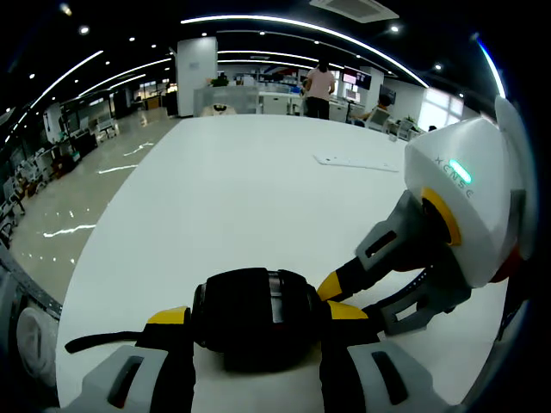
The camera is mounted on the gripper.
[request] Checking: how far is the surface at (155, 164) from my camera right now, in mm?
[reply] 363 millimetres
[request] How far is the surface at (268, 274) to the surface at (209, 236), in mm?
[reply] 145 millimetres
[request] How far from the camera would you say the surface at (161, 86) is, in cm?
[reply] 392.3 centimetres
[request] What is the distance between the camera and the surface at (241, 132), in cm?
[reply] 54.6 centimetres
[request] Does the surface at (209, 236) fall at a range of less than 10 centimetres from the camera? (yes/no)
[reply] no
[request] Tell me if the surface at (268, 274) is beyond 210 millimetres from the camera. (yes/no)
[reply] no
